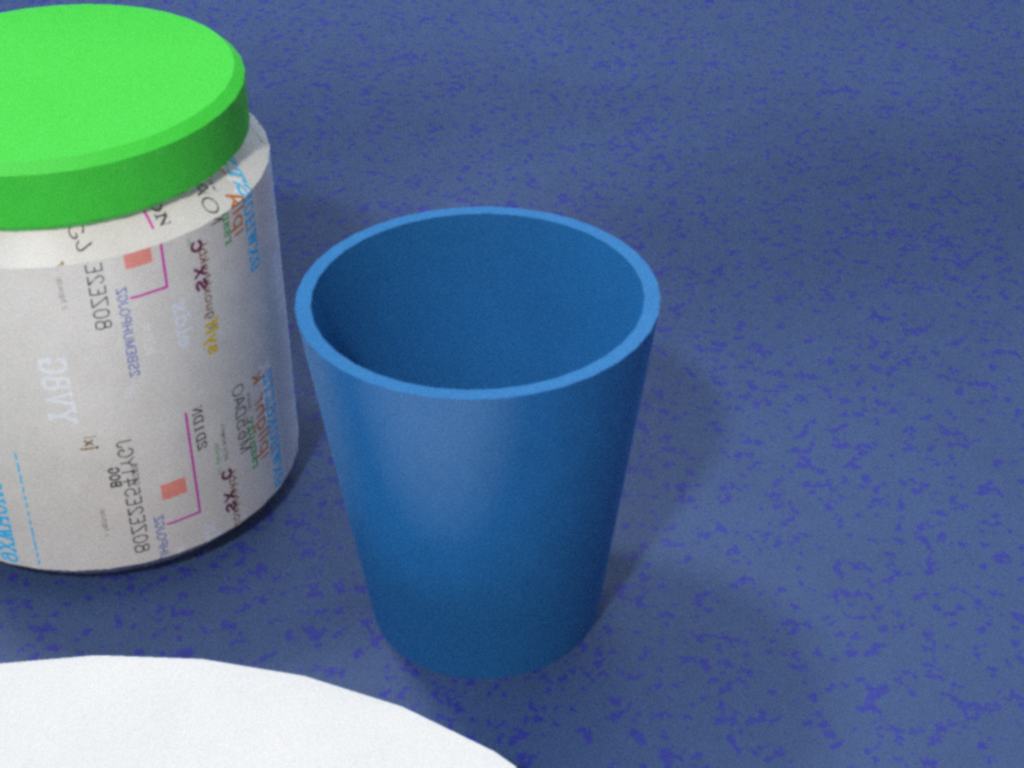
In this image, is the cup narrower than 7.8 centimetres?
Yes
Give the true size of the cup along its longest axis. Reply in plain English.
The longest side of the cup is approximately 9.5 centimetres.
